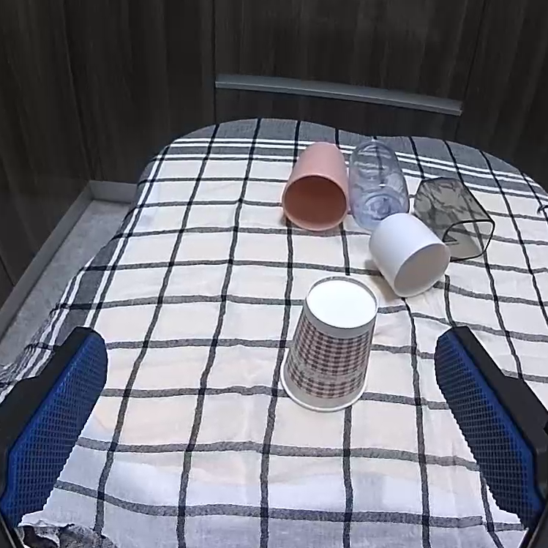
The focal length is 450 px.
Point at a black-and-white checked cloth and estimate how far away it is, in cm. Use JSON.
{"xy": [203, 299], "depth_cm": 42.2}
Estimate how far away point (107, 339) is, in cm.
37.6
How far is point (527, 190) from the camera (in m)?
0.60
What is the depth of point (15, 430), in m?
0.07
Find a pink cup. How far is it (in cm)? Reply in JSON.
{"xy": [314, 195], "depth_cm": 51.3}
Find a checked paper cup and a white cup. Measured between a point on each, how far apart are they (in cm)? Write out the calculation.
Checked paper cup: pixel (331, 350), depth ≈ 29.9 cm
White cup: pixel (410, 254), depth ≈ 40.2 cm
Gap in the image plane ≈ 10.3 cm
Depth gap = 40.2 - 29.9 = 10.3 cm
Straight-line distance = sqrt(gap in the image plane^2 + depth gap^2) = sqrt(10.3^2 + 10.3^2) = 14.6 cm
